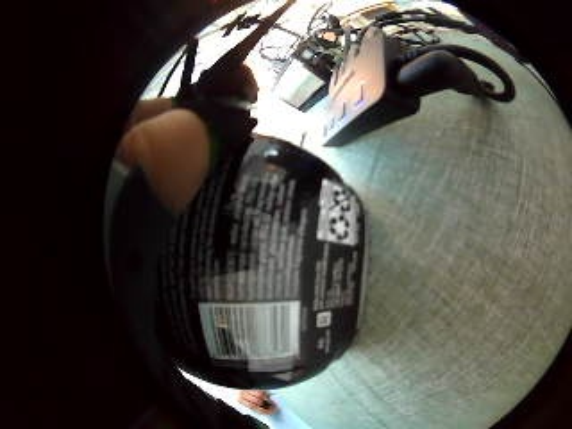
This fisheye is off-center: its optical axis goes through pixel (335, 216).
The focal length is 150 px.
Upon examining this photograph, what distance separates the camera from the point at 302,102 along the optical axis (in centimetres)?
22.9
